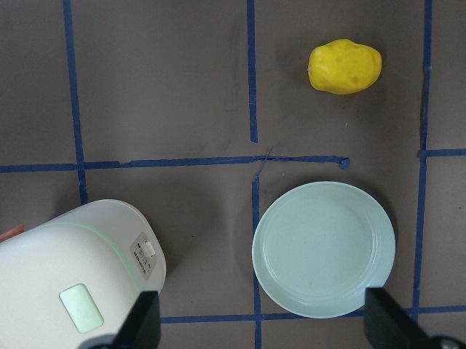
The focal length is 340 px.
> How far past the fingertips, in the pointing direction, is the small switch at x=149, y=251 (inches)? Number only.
9.4
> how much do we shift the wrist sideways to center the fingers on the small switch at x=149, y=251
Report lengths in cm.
11.4 to the left
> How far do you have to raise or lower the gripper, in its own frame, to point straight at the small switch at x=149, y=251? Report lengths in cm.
6.1 down
